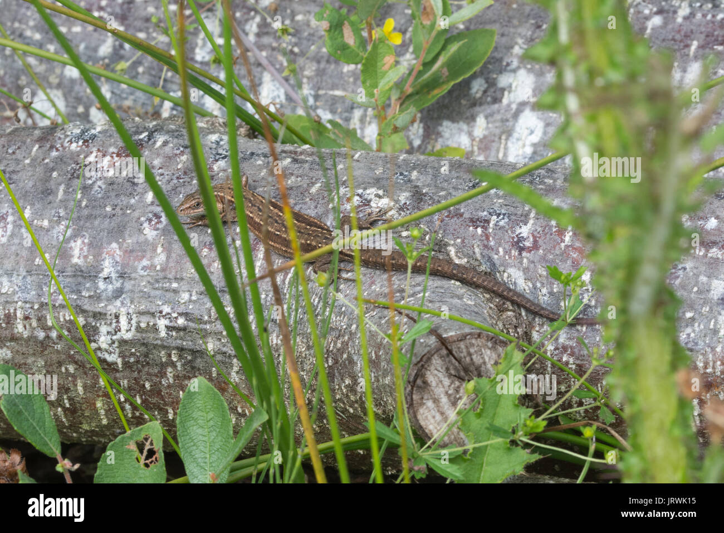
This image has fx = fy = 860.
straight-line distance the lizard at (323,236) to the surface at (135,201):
0.056 m
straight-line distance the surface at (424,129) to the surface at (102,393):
0.142 m
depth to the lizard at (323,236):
0.258 m
